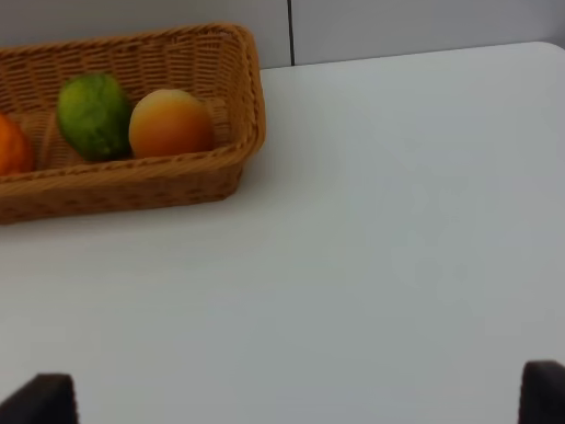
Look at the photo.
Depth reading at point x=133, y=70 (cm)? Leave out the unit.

64.8

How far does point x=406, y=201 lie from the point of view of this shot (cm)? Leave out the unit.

54.3

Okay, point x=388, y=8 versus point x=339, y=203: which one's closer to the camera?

point x=339, y=203

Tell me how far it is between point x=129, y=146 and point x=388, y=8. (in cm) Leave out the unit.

28.4

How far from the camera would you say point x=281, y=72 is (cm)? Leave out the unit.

68.7

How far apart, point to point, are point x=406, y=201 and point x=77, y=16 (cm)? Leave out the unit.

36.0

